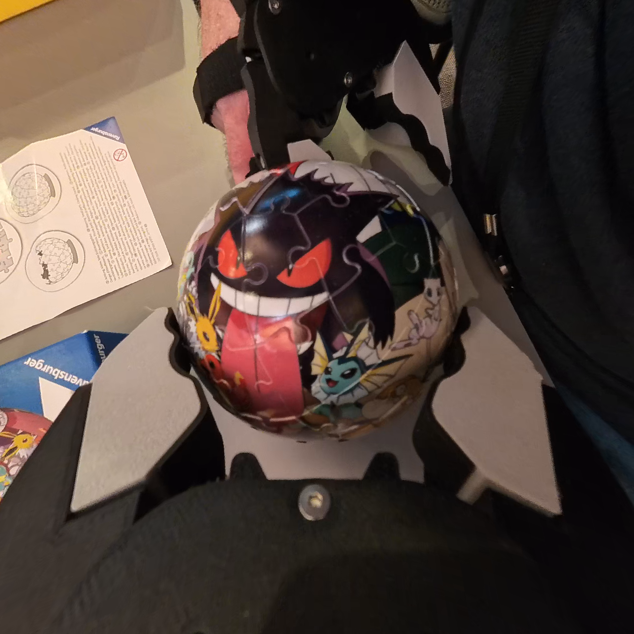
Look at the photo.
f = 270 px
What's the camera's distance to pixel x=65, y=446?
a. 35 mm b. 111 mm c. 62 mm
c
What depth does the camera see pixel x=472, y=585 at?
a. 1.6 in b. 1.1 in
a
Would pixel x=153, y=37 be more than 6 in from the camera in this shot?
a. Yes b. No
a
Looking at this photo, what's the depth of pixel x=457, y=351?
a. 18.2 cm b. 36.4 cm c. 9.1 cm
c
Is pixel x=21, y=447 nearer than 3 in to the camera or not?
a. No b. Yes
a
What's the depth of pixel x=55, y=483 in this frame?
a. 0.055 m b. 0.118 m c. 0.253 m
a
